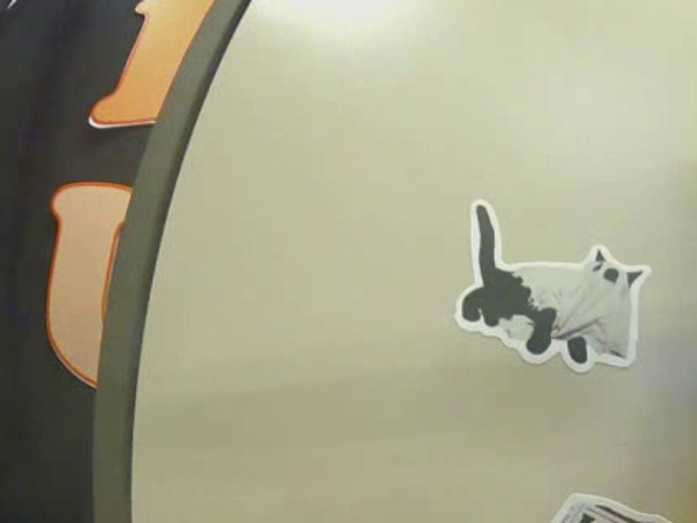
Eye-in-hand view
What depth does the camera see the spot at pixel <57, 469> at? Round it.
64 centimeters
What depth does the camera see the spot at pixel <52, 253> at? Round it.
67 centimeters
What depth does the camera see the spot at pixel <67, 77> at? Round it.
72 centimeters
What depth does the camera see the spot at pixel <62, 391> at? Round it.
65 centimeters
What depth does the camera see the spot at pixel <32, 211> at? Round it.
68 centimeters
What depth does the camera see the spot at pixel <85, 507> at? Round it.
63 centimeters
